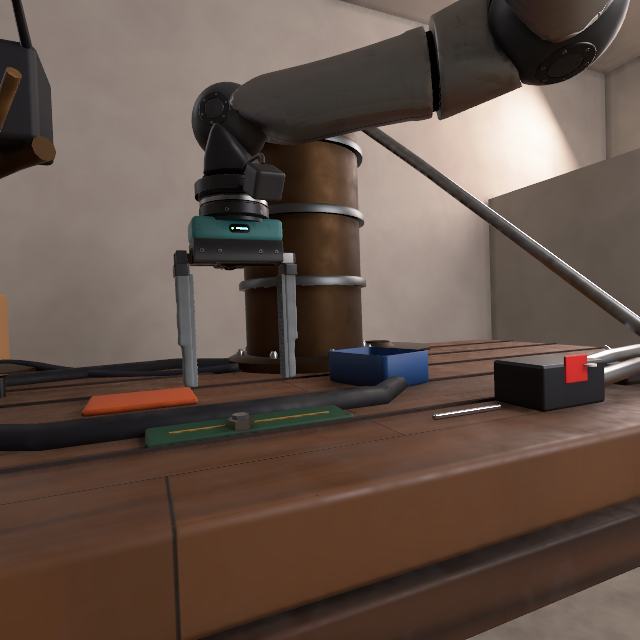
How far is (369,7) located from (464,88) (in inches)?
100.92

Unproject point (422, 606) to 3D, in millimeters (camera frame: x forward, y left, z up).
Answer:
(281, -68, -191)

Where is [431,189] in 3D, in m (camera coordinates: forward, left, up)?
(2.532, -0.668, 0.782)

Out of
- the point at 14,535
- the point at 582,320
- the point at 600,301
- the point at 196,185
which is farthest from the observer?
the point at 582,320

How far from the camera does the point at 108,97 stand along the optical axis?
1861mm

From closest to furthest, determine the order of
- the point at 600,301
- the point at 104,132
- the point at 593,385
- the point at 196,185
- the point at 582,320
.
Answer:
the point at 196,185 → the point at 593,385 → the point at 600,301 → the point at 104,132 → the point at 582,320

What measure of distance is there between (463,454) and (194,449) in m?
0.22

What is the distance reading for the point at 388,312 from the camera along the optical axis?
2.42 m

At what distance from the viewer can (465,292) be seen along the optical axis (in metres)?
2.64

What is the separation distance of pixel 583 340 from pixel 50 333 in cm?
250.9

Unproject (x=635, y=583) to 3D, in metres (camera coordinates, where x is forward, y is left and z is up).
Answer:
(1.306, -0.975, -0.815)

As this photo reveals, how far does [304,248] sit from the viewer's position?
82.1 cm

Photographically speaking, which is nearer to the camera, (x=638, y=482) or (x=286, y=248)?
(x=638, y=482)

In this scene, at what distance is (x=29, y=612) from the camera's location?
0.21 metres

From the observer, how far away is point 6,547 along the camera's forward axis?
21.7 cm

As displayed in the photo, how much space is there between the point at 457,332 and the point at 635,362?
2.10 meters

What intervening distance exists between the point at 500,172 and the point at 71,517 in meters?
3.02

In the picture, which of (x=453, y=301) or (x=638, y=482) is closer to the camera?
(x=638, y=482)

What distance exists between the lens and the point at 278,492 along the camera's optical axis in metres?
0.27

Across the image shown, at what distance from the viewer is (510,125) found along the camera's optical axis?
2.77m

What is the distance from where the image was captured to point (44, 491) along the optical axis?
28.6 centimetres

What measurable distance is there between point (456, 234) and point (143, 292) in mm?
1827

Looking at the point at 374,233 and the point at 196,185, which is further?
the point at 374,233
